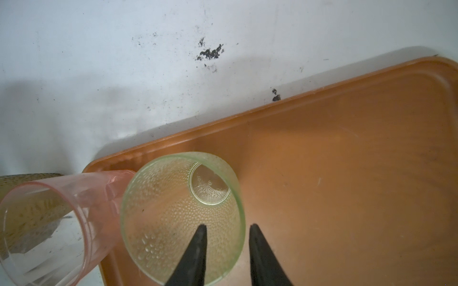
How far left or right of the fingertips is the tray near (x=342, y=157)?
a. 109 millimeters to the left
b. 109 millimeters to the right
b

Please tell me how far I should go up or down in the gripper frame to center on the tray.
6 millimeters up.

How far back from the lens is the pale green dimpled translucent tumbler?
a. 274 millimeters
b. 169 millimeters
b

The pale green dimpled translucent tumbler sideways from the fingers: how far?
a. 35 millimeters to the left
b. 35 millimeters to the right
a

How far ahead of the fingertips is the tray, measured along the gripper's pointing direction?
a. 66 millimeters
b. 36 millimeters
c. 19 millimeters
d. 122 millimeters
a

